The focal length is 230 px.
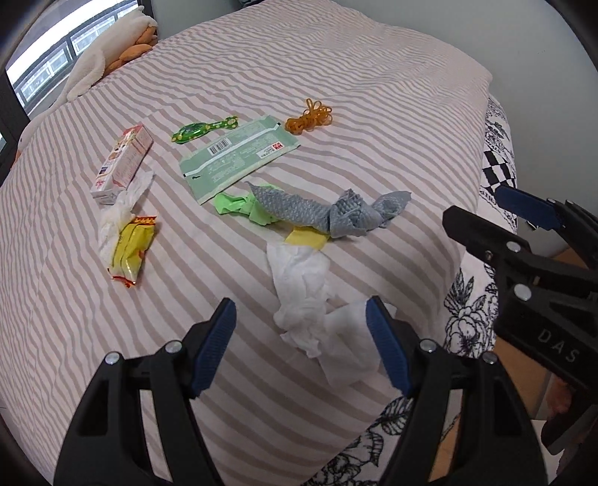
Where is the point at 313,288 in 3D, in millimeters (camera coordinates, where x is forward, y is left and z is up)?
(161, -10, -32)

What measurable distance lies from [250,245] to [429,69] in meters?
0.669

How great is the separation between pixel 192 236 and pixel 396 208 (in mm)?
209

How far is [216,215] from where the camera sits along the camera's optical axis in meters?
0.236

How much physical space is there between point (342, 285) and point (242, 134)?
0.237 meters

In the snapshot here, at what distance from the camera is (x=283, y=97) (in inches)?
13.25

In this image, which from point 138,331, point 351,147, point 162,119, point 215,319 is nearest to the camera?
point 215,319

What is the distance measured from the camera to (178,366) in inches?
2.61

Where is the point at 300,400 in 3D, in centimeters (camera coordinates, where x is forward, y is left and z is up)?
(14.8, 0.0, -12.2)

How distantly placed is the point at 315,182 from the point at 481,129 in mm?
459

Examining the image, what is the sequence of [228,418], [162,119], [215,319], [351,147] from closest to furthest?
1. [215,319]
2. [228,418]
3. [351,147]
4. [162,119]

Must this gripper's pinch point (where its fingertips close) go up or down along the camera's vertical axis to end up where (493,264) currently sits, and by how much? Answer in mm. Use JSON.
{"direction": "up", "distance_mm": 25}

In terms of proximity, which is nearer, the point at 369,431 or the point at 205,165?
the point at 369,431

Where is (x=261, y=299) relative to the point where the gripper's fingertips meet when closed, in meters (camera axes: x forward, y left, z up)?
(0.050, 0.031, -0.011)

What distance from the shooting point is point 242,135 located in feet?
0.926

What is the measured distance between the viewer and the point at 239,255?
204mm

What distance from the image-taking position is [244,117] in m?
0.303

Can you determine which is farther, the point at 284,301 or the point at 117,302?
the point at 117,302

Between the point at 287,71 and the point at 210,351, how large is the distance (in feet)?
1.642

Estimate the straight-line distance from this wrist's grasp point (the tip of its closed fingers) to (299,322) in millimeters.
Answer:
32

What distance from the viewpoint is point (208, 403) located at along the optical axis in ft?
0.460

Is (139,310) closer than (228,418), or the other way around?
(228,418)

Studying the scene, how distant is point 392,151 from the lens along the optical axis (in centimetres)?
25.6

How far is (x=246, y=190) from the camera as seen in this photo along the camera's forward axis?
24.8 cm

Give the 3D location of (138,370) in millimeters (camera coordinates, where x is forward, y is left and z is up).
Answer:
(62, 63, -50)

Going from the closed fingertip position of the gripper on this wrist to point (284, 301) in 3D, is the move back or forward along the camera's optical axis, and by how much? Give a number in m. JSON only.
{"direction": "forward", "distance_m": 0.031}

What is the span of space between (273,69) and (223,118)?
0.652ft
